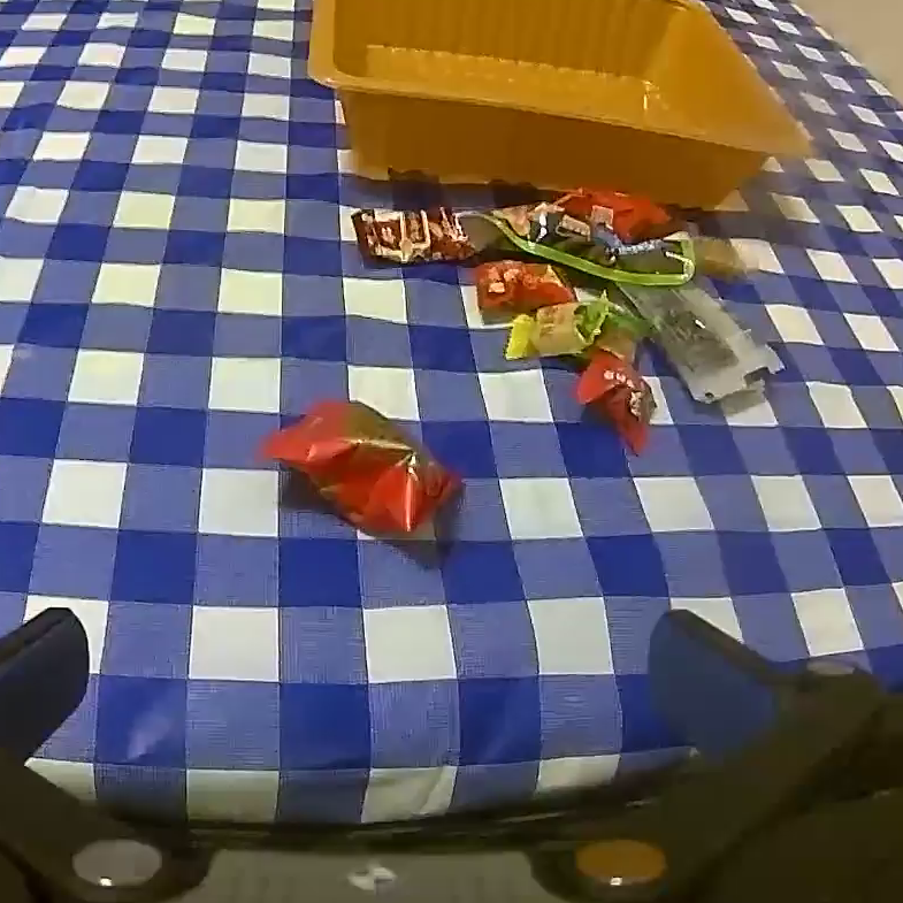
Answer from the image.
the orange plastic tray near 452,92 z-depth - 389 millimetres
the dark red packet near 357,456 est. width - 34 millimetres
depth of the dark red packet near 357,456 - 283 millimetres
